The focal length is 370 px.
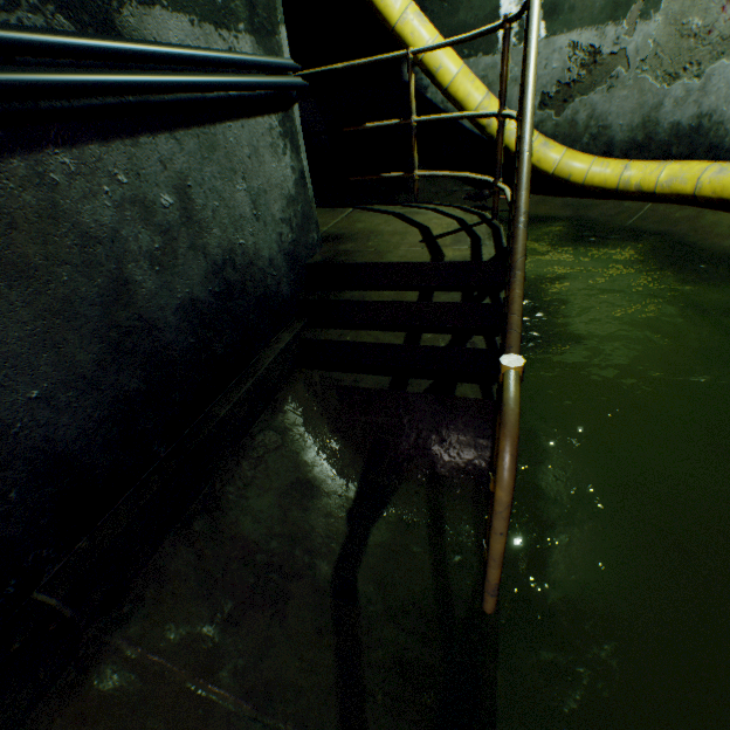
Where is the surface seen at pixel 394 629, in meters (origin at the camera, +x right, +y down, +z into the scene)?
(0.12, 1.07, 1.50)

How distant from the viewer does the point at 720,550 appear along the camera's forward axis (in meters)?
1.72

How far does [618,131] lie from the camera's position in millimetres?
5107

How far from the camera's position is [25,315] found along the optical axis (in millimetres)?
1152

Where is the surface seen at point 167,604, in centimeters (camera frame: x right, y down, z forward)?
(-75, 91, 141)

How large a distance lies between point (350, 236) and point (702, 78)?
4632 mm

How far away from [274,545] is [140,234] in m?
1.43

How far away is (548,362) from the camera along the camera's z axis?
304cm

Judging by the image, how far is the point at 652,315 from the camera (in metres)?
3.41

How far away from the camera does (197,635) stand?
1384 mm

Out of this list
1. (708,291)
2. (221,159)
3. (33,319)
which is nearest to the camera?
(33,319)

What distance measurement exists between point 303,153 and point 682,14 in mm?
4908

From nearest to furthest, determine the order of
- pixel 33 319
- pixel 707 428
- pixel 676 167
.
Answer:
pixel 33 319
pixel 707 428
pixel 676 167

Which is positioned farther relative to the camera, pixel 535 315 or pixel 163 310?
pixel 535 315

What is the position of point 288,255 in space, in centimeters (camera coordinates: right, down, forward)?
(-52, -74, 254)

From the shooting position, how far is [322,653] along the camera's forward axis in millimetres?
1430

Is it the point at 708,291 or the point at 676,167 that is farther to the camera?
the point at 676,167

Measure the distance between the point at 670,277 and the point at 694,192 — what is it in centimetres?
151

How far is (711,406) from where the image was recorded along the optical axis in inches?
95.7

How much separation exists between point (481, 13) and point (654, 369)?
558 cm

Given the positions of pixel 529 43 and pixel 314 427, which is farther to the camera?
pixel 314 427

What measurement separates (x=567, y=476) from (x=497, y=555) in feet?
4.30

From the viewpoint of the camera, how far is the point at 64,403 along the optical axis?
128 cm
